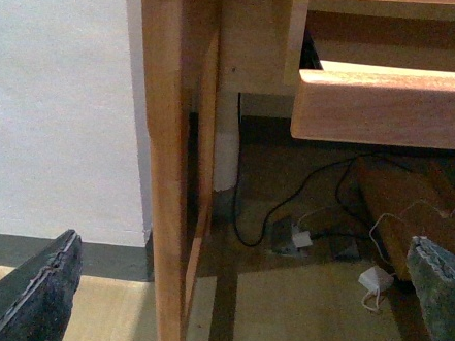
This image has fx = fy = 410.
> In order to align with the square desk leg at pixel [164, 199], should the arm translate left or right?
left
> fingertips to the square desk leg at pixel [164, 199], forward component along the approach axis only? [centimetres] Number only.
30.8
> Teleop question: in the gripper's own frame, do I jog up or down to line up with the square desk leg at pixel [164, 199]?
down
